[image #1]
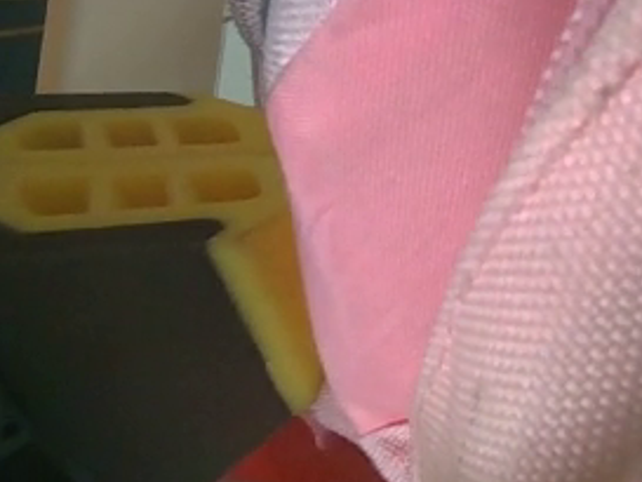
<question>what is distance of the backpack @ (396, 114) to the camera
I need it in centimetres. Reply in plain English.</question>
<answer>Close to 9.1 centimetres.</answer>
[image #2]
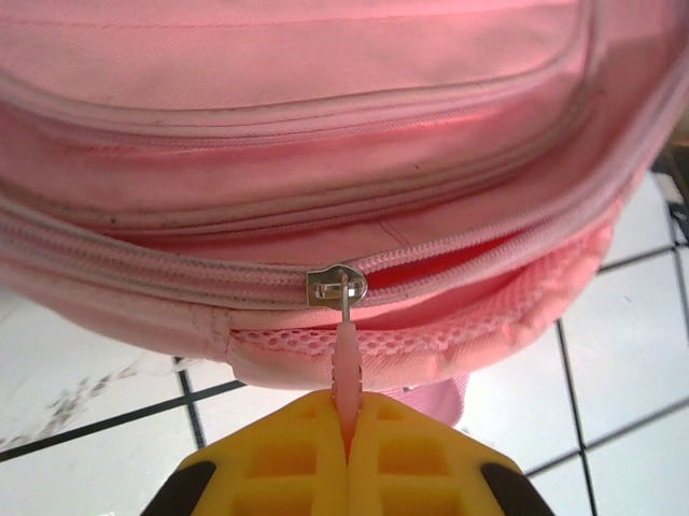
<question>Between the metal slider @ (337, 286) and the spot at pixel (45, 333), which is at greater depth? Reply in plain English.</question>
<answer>The spot at pixel (45, 333), I'd say.</answer>
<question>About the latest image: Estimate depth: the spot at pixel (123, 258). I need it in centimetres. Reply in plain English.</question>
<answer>It's roughly 10.8 centimetres from the lens.</answer>
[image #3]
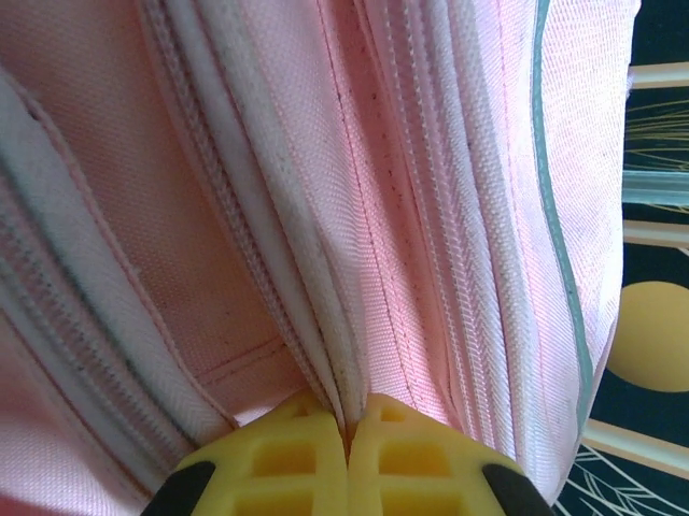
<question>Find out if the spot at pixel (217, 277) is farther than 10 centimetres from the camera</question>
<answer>no</answer>
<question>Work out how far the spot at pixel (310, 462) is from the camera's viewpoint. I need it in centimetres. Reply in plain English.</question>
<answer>The depth is 6.9 centimetres.</answer>
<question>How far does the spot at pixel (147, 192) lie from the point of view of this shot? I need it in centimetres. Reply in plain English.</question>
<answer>About 7.6 centimetres from the camera.</answer>
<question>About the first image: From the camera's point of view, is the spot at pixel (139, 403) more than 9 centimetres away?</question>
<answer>yes</answer>
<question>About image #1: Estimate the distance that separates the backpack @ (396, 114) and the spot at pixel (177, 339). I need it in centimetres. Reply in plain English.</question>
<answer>5.6 centimetres or so.</answer>
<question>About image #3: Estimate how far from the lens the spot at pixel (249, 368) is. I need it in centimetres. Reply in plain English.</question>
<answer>About 9.0 centimetres from the camera.</answer>
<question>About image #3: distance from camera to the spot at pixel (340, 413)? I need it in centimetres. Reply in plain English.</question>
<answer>8.1 centimetres or so.</answer>
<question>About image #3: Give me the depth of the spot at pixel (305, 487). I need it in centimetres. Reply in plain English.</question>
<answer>That's 5.8 centimetres.</answer>
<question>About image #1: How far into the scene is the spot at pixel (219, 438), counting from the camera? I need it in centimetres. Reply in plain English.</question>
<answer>14.4 centimetres from the camera.</answer>
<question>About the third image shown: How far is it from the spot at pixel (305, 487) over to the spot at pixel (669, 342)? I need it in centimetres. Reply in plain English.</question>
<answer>Roughly 80.0 centimetres in a straight line.</answer>
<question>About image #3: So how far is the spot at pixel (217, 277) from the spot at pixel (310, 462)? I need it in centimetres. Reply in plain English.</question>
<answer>That's roughly 3.8 centimetres.</answer>
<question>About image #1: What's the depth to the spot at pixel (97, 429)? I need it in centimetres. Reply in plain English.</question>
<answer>The camera is 13.8 centimetres from the spot at pixel (97, 429).</answer>
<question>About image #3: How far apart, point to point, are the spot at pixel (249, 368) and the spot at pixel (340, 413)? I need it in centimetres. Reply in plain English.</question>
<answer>Close to 2.2 centimetres.</answer>
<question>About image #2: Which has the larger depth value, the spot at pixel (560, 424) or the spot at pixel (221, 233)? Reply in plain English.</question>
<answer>The spot at pixel (560, 424) is further away.</answer>
